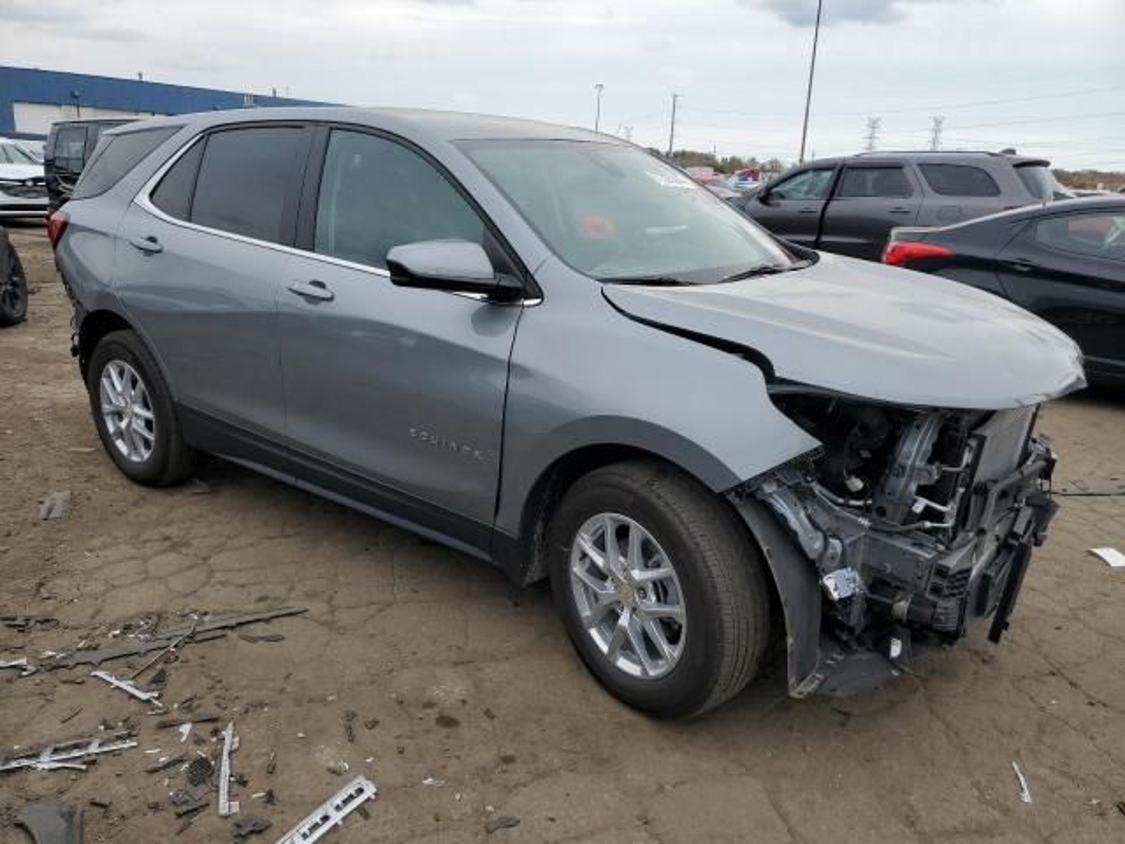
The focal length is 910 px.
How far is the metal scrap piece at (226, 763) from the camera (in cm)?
251.0
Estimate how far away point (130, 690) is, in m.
2.889
